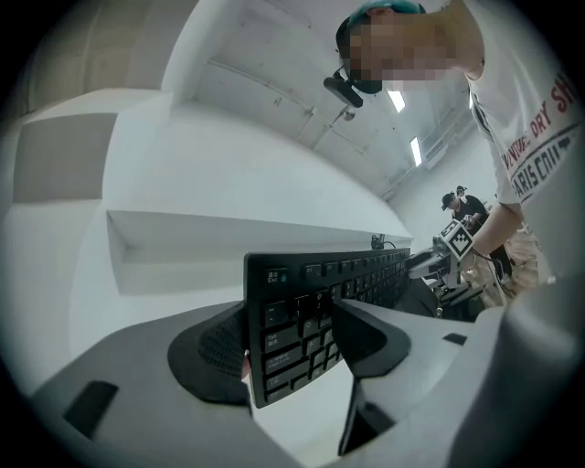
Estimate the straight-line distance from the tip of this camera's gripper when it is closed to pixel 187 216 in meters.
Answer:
0.343

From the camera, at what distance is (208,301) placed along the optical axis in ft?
1.109

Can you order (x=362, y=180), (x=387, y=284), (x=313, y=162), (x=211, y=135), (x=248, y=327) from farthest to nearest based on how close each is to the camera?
(x=362, y=180), (x=313, y=162), (x=211, y=135), (x=387, y=284), (x=248, y=327)

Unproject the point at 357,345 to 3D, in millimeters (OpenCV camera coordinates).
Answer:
(35, 61, 59)

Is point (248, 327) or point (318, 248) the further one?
point (318, 248)

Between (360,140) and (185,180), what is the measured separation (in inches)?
114.35

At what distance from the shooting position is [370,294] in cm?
12.3

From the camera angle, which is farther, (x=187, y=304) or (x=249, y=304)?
(x=187, y=304)

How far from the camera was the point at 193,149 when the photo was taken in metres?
0.438

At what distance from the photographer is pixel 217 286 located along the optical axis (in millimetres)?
377

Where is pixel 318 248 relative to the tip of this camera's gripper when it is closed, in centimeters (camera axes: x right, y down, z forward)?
(12.9, 3.1, 65.3)

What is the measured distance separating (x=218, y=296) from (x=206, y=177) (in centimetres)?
38.0

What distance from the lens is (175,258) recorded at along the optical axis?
0.344 m

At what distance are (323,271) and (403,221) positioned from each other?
512.9 cm

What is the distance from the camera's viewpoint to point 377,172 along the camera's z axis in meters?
3.023

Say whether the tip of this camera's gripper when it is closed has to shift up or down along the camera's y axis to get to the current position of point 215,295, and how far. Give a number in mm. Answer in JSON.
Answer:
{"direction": "down", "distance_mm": 133}

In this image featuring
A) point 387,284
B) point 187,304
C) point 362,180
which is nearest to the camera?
point 387,284

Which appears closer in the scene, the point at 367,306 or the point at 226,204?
the point at 367,306

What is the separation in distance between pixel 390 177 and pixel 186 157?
4606 mm

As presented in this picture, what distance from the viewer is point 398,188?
3.874 metres

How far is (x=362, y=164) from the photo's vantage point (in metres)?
2.584

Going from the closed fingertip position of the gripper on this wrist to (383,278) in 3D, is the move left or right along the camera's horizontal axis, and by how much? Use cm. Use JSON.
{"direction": "right", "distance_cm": 9.6}

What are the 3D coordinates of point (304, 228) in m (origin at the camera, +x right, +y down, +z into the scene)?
(0.044, -0.021, 0.565)

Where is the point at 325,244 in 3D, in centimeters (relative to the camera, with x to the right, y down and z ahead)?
(19.0, 6.8, 81.2)

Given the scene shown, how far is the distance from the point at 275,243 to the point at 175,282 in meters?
0.389

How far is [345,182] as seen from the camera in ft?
5.498

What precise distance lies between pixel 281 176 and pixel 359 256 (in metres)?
0.669
